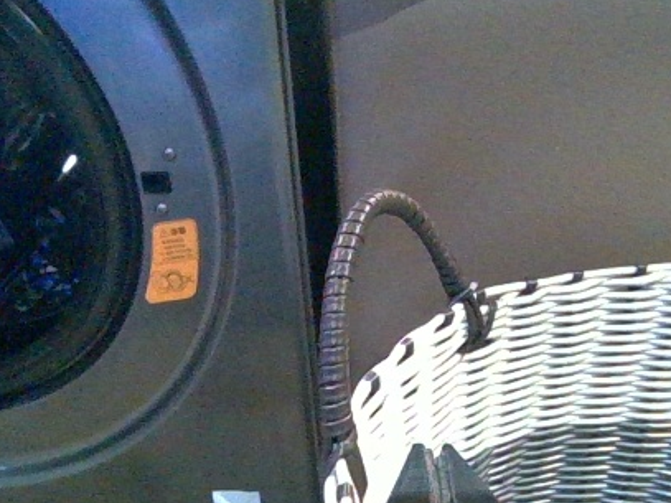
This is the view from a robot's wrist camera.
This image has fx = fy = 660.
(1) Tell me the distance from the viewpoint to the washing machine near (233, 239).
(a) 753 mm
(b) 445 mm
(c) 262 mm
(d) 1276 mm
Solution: b
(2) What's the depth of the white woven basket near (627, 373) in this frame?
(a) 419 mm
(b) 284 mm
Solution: a
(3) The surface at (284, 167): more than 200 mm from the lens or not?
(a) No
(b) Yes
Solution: b
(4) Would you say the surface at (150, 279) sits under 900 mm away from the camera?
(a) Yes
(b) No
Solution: a
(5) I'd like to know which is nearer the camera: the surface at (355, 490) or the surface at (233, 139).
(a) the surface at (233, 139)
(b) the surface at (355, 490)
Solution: b
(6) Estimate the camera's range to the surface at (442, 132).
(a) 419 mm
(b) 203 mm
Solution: a
